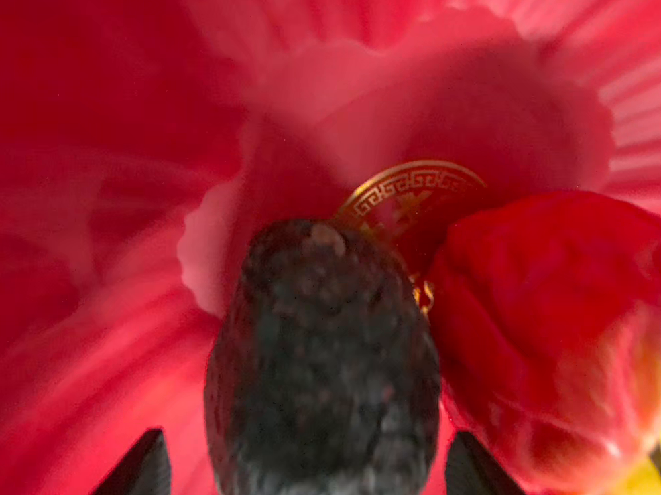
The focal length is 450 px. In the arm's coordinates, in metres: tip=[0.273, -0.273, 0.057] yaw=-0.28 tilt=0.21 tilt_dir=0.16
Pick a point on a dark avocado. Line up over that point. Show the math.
Dark avocado: at (320, 392)
Where the gripper would land: (308, 444)
Error right in the image ≈ 0.002 m
Error up in the image ≈ 0.014 m
Image right, in the arm's axes = (cos(yaw), sin(yaw)) = (cos(-0.28), sin(-0.28)) = (0.961, -0.276)
Image up, in the arm's axes = (-sin(yaw), cos(yaw)) = (0.276, 0.961)
Move = error right * image right + error up * image up = 0.002 * (0.961, -0.276) + 0.014 * (0.276, 0.961) = (0.006, 0.013) m
Target = tip + move = (0.273, -0.273) + (0.006, 0.013) = (0.279, -0.260) m
Distance to move = sqrt(0.006^2 + 0.013^2) = 0.014 m
Lined up already (within 0.02 m)? 0.014 < 0.02, so yes
